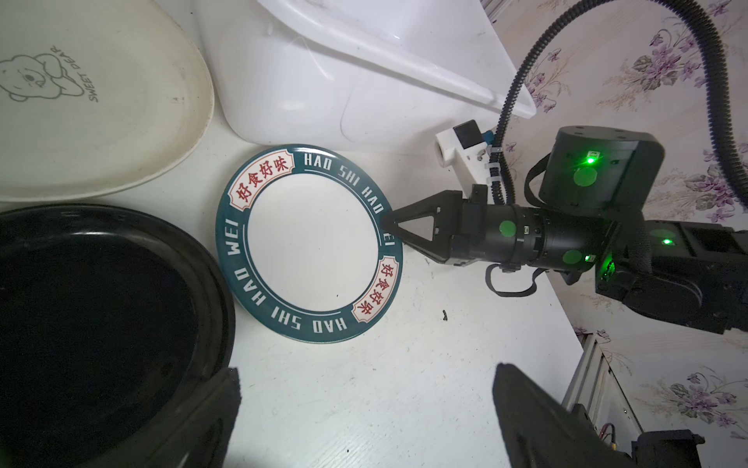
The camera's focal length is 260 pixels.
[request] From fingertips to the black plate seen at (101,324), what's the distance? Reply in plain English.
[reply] I'd put it at 6.6 inches.
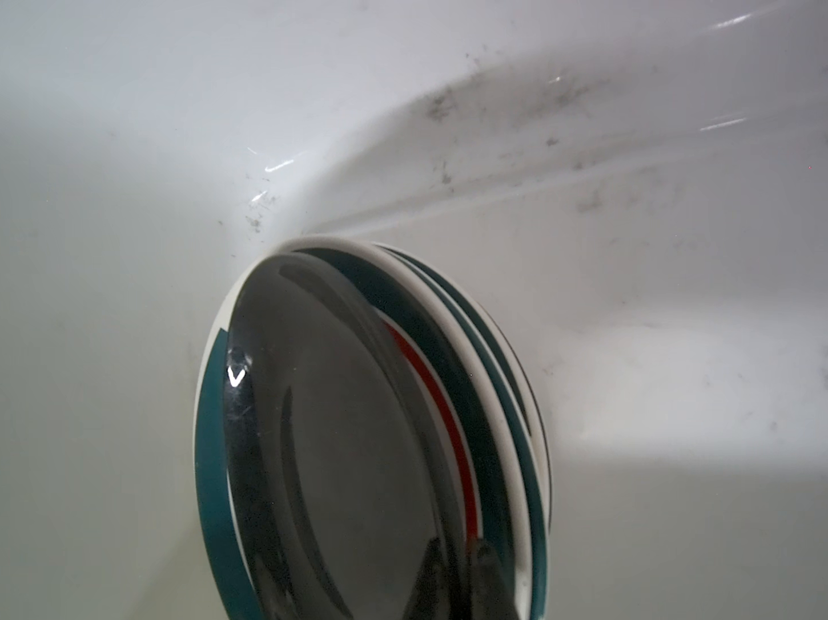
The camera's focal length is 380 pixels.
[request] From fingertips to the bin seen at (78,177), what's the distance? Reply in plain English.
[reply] I'd put it at 7.9 inches.
